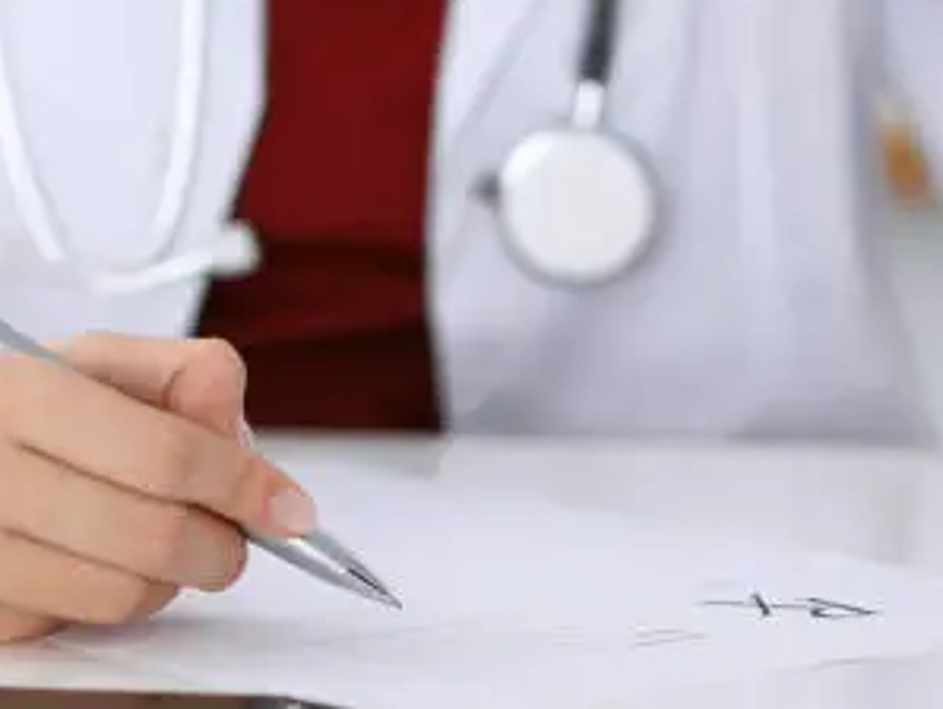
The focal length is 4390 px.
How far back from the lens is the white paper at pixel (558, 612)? 0.93 meters
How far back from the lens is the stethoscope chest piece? 1.23 meters
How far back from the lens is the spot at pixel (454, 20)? 1.24 meters
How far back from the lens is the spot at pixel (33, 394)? 0.89 meters
